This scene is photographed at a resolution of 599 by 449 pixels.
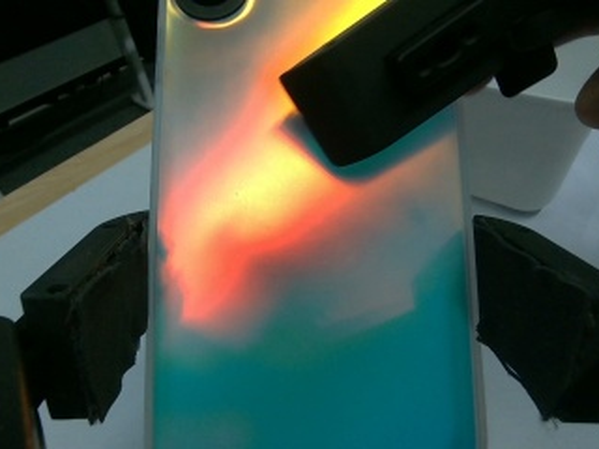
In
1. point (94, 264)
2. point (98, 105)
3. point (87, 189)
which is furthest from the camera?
point (98, 105)

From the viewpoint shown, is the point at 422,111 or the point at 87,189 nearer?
the point at 422,111

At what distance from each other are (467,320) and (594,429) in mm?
182

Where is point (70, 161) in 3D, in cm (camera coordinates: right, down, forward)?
(-26.8, -7.3, 45.5)

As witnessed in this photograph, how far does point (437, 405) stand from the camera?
8.2 centimetres

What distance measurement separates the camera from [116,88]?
78.72 inches

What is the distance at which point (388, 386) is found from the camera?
82 millimetres

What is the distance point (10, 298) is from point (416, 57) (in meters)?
0.337

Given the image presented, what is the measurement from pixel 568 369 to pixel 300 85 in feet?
0.230

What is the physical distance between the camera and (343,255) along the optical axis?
0.276 ft

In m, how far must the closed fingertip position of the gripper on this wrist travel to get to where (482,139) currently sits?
0.214

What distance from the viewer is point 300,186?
0.084m

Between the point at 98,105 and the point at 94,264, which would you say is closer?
the point at 94,264

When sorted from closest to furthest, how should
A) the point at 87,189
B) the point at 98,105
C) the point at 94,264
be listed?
1. the point at 94,264
2. the point at 87,189
3. the point at 98,105

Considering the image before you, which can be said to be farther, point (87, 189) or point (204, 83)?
point (87, 189)

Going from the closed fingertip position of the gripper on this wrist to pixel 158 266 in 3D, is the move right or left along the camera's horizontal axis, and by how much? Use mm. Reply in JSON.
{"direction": "left", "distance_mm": 30}

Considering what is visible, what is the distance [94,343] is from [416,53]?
75 millimetres

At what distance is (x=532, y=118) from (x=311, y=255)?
0.227m

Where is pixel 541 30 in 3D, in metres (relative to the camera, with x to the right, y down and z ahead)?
(0.045, -0.036, 0.079)

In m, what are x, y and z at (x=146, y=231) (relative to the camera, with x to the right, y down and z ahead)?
(-0.033, 0.001, 0.085)

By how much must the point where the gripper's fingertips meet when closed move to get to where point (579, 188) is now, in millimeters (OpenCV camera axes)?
(210, -35, 208)

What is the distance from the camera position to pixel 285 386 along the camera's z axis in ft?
0.263

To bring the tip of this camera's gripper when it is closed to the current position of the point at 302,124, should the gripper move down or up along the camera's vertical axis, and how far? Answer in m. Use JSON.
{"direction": "up", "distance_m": 0.028}

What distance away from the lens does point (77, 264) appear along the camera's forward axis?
7.0 centimetres

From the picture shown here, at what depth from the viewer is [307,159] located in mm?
84

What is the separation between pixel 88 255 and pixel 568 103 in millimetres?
260

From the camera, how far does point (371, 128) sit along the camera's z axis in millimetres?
84
